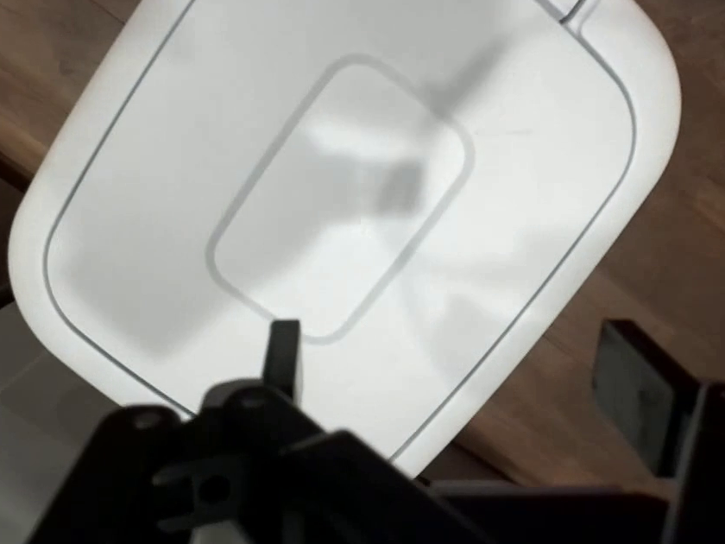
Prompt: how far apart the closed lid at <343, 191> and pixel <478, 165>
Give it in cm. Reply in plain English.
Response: Best guess: 8.1 cm.

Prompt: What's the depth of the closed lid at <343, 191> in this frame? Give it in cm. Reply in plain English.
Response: The depth is 38.0 cm.

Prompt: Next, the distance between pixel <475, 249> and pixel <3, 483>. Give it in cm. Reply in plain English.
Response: Somewhere around 33.9 cm.

